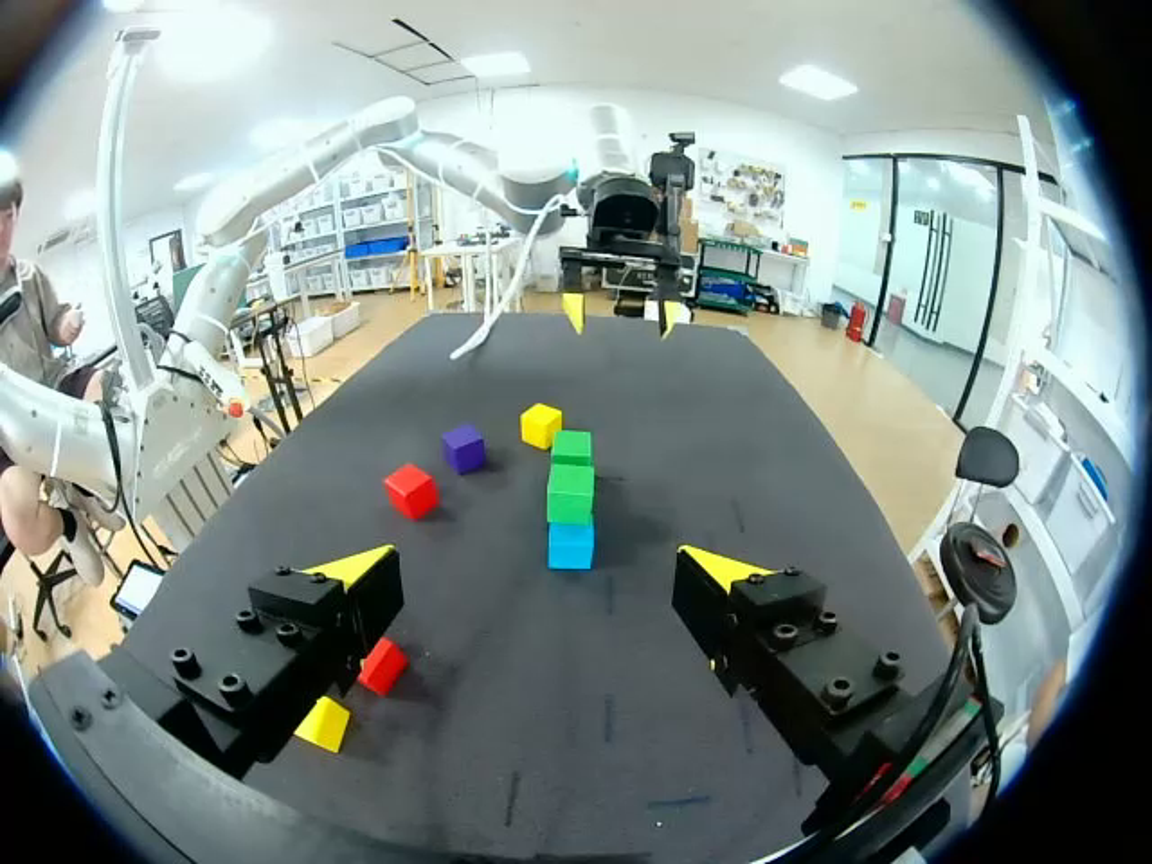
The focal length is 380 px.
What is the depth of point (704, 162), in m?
3.37
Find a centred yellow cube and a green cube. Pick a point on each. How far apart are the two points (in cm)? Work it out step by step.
Centred yellow cube: pixel (542, 422), depth ≈ 36.9 cm
Green cube: pixel (569, 481), depth ≈ 25.0 cm
Difference in the image plane ≈ 4.3 cm
Depth difference = 36.9 − 25.0 = 11.9 cm
Straight-line distance = √(difference in the image plane² + depth difference²) = √(4.3² + 11.9²) = 12.7 cm
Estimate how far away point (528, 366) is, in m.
0.55
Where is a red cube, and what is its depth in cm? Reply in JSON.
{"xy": [409, 486], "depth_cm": 28.4}
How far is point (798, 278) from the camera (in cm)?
382.6
